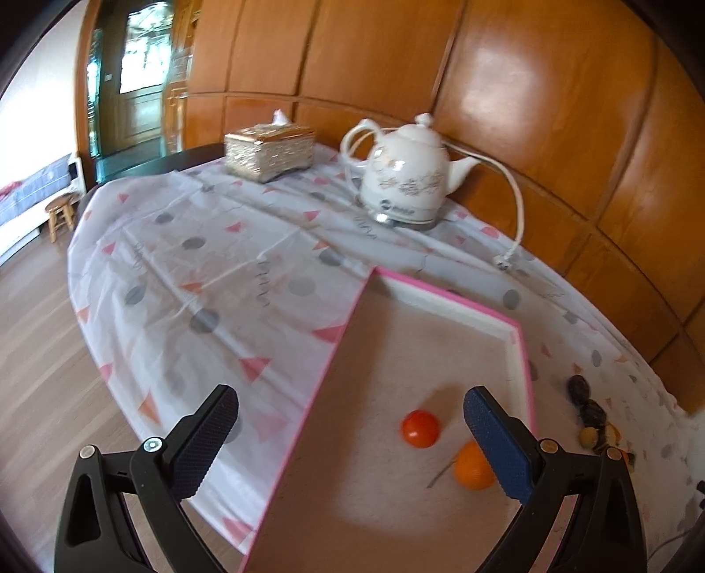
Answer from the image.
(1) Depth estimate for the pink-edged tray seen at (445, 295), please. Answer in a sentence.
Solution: I'd estimate 0.277 m.
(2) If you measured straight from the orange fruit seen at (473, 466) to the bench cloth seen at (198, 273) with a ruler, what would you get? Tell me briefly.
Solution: Estimated: 0.310 m.
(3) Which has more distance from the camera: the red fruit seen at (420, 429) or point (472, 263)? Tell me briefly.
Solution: Looks like point (472, 263).
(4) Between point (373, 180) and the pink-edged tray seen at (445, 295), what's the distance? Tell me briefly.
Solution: Approximately 0.236 m.
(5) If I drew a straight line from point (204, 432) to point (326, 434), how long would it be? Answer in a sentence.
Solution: I'd say 0.116 m.
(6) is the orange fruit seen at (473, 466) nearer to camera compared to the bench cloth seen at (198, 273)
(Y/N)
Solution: Y
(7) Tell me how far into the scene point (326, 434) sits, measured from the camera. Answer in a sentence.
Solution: It's 0.176 m away.
